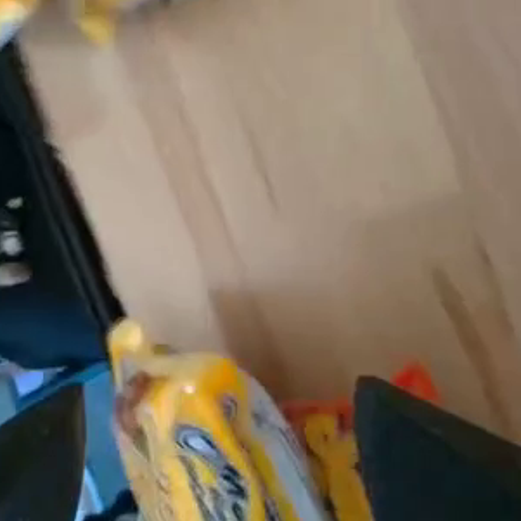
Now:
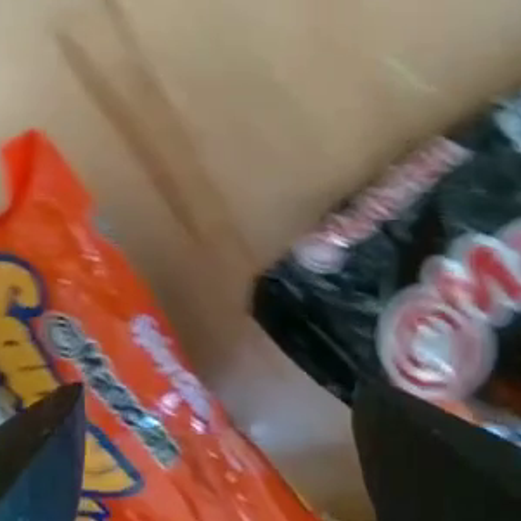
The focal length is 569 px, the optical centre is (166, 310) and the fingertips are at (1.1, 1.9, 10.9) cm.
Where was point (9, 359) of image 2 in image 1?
[341, 498]
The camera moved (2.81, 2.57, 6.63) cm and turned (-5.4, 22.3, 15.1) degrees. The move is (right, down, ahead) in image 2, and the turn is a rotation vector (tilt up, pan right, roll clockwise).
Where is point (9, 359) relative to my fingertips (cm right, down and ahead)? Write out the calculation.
In image 1: (341, 498)
Lens distortion: small
With the camera's turn undone = (341, 498) rotated by (5.4, -22.3, -15.1) degrees = (148, 412)
Disparity in x = 148 − 9 = 139 px
Pixels from centre = 148 − 166 = -18 px
Depth = (focal length × move right − pixels from centre × move ahead) ÷ disparity = (569 × 2.81 − (-18) × 6.63) ÷ 139 = (1598.89 − (-119.34)) ÷ 139 = 1718.23 ÷ 139 = 12.4 cm
Right of the camera = (x − centre x) × depth ÷ focal length = (9 − 166) × 12.4 ÷ 569 = -3.4 cm
Down from the camera = (y − centre y) × depth ÷ focal length = (359 − 310) × 12.4 ÷ 569 = 1.1 cm
From the fingertips = (right, down, depth) − fingertips = (-3.4, 1.1, 12.4) − (1.1, 1.9, 10.9) = (-4.5, -0.8, 1.5) cm
Is that point where the fingertips would close? no
